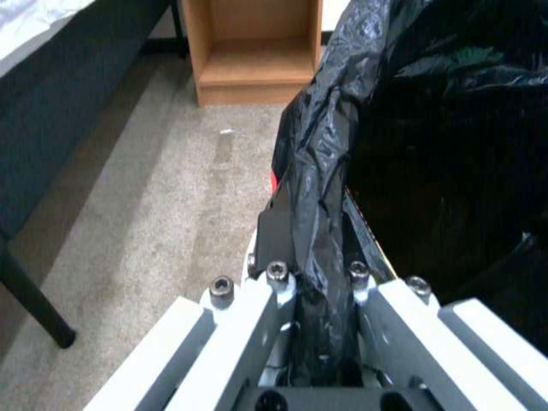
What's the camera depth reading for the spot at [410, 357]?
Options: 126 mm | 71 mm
71 mm

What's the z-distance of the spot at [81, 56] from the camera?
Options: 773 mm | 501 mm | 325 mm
501 mm

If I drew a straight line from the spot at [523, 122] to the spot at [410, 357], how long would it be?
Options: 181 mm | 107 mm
181 mm

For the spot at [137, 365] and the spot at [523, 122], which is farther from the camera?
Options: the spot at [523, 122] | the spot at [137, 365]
the spot at [523, 122]

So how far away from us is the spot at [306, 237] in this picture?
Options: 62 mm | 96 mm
96 mm

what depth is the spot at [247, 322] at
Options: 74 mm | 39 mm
74 mm

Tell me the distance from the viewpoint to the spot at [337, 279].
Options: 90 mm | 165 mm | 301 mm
90 mm

